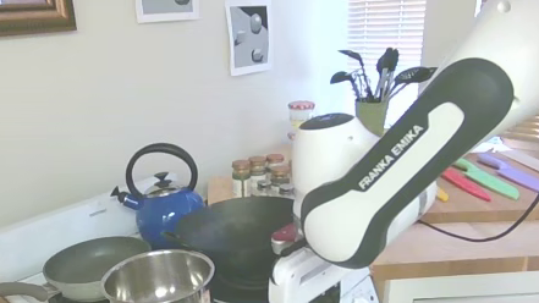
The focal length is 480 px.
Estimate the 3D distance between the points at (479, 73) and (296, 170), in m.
0.268
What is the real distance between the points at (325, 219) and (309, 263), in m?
0.165
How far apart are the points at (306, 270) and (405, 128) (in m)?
0.280
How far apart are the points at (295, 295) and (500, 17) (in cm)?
40.1
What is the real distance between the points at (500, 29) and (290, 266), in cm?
35.9
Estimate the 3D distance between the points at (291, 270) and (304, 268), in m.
0.025
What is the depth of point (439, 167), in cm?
41.6
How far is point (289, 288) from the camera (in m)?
0.645
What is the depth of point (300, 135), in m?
0.600
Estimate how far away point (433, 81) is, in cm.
40.8
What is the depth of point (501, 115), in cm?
38.1
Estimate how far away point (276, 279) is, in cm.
64.6
